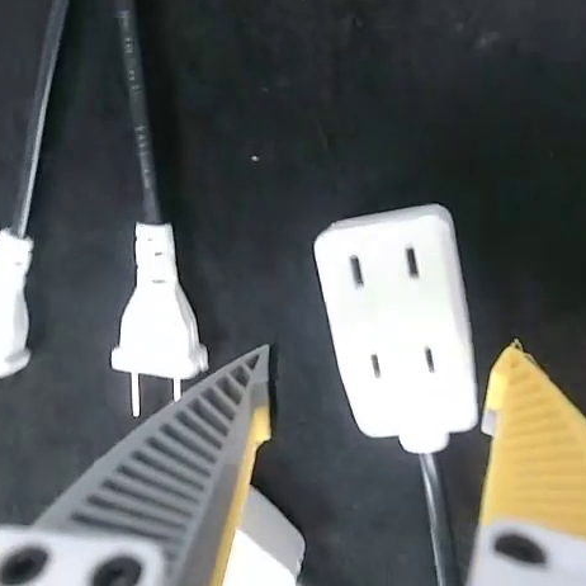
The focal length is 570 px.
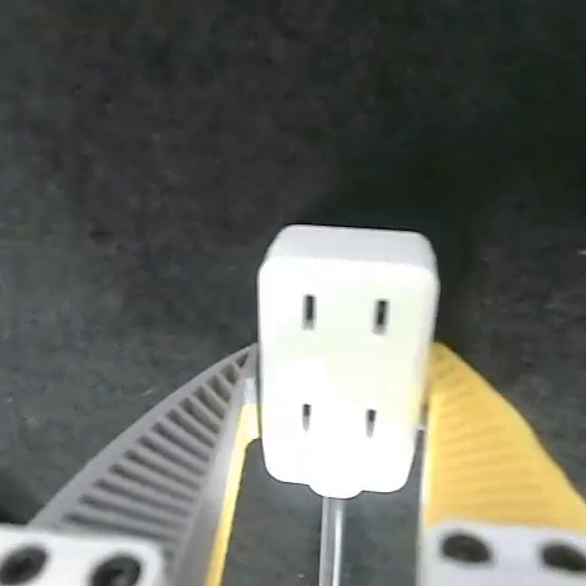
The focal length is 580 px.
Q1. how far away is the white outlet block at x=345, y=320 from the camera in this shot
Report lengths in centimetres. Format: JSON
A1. {"answer_cm": 10.2}

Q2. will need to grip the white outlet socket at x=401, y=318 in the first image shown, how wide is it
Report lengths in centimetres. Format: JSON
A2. {"answer_cm": 3.2}

